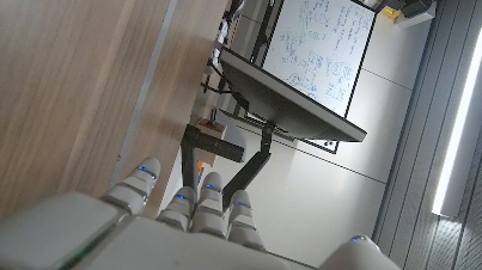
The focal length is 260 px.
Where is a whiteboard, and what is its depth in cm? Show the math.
Location: (323, 25)
Edges: (274, 30), (361, 58)
Span in pixels = √((361 - 274)² + (58 - 30)²) = 91 px
Physical span ≈ 74.6 cm
Depth = focal length × physical span / span in pixels = 260 × 74.6 / 91 = 213.1 cm
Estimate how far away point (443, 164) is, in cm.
190.8
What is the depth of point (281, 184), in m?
2.363
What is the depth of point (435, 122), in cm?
210.0
